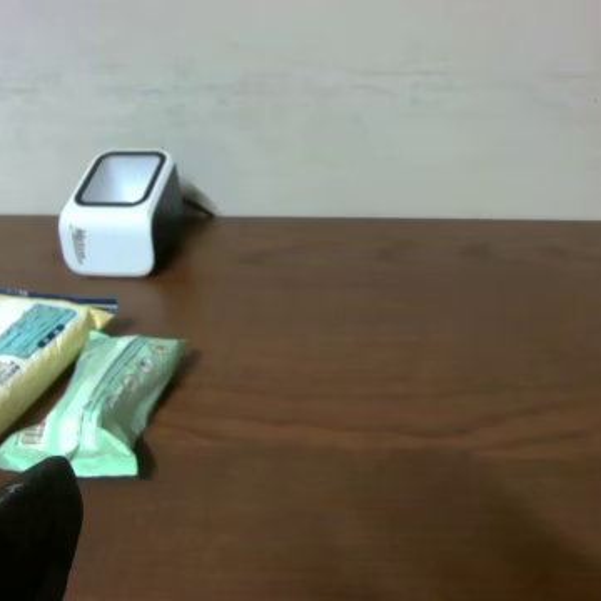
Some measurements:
Q: Does a forward translation of 60 millimetres carry the gripper's fingertips past the point level with the pale green pouch at pixel (95,423)?
A: No.
Q: Which direction, right or left, takes the gripper farther from the pale green pouch at pixel (95,423)?
A: Right.
